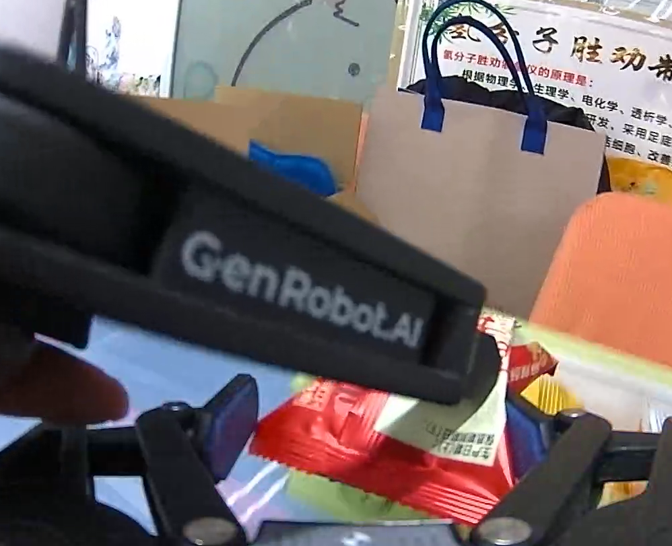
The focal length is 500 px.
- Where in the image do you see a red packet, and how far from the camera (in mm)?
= 378,442, 125 mm
